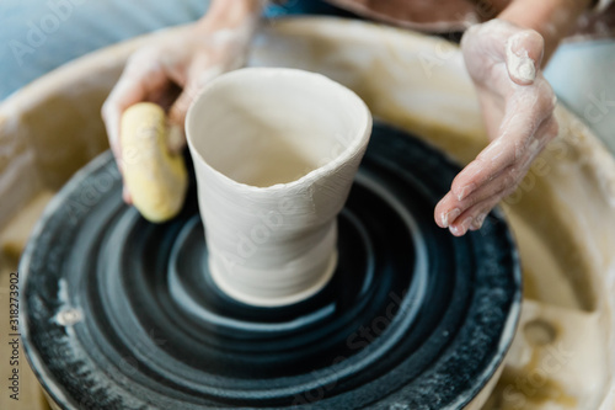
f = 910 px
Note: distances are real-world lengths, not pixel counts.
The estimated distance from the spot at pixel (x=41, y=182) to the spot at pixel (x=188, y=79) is 13 centimetres.
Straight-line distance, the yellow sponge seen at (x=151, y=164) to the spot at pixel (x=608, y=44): 34 centimetres.
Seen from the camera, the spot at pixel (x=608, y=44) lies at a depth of 65 centimetres.
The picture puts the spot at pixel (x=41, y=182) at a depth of 64 centimetres.
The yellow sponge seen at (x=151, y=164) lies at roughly 53 centimetres from the camera.
